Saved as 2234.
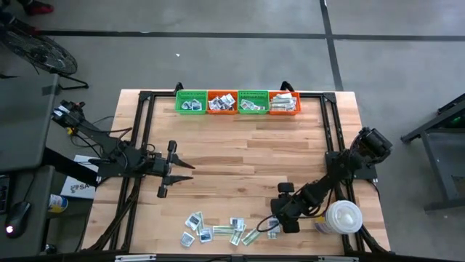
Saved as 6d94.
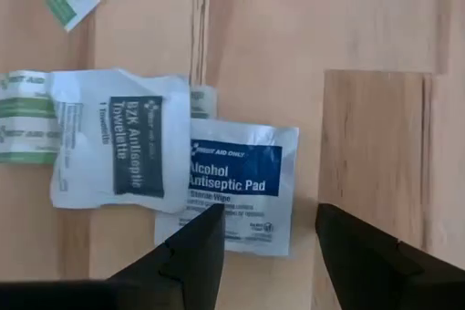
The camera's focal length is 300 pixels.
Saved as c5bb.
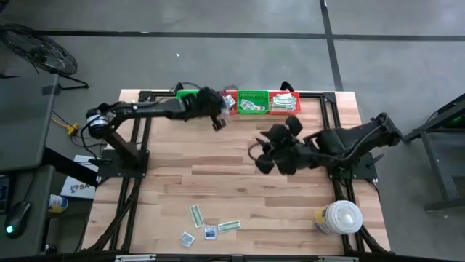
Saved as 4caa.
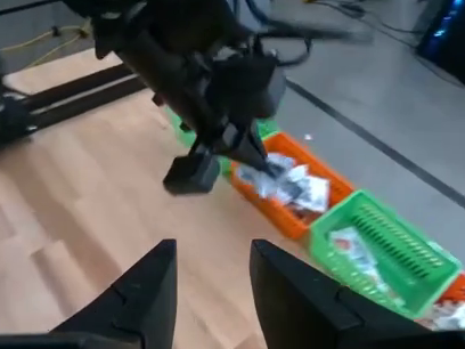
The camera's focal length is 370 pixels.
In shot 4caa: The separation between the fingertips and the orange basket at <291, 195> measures 41.9 centimeters.
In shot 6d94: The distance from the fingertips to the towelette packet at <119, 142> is 6.2 centimeters.
